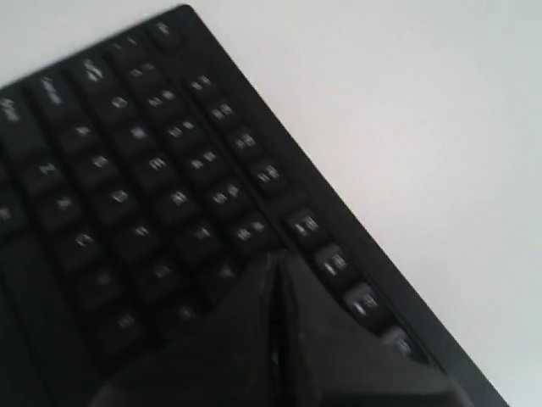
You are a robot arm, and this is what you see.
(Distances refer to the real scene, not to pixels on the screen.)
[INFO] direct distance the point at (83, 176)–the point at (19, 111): 45 mm.
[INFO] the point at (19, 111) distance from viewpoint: 183 mm.
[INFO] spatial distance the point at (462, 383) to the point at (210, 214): 107 mm.
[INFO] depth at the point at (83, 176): 171 mm.
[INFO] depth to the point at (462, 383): 143 mm.
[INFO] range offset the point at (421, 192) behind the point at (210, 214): 27 mm.
